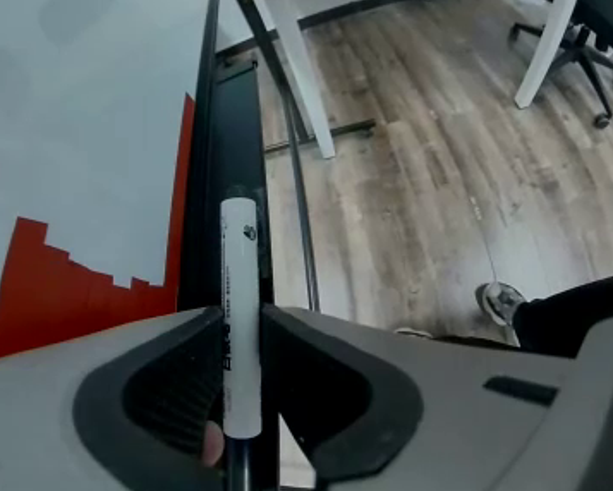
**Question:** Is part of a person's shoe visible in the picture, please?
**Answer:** Yes, on the right side.

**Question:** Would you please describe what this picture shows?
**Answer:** A gripper holds a white marker over a black tray along the edge of a whiteboard with red marking on it, with a wood-look floor, furniture legs and a person's foot nearby.

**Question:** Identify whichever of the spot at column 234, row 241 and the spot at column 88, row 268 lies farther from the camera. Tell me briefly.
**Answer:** It's the spot at column 234, row 241.

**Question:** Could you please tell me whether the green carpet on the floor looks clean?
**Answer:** The floor isn't green carpet; it's wood-look planks.

